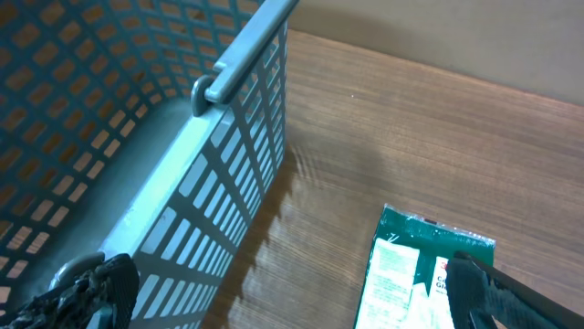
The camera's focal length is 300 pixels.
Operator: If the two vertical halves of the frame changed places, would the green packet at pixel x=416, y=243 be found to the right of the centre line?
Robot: No.
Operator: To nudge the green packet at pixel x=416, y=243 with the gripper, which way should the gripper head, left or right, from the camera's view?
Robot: Right.
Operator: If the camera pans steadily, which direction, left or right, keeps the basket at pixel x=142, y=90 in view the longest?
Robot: Left.
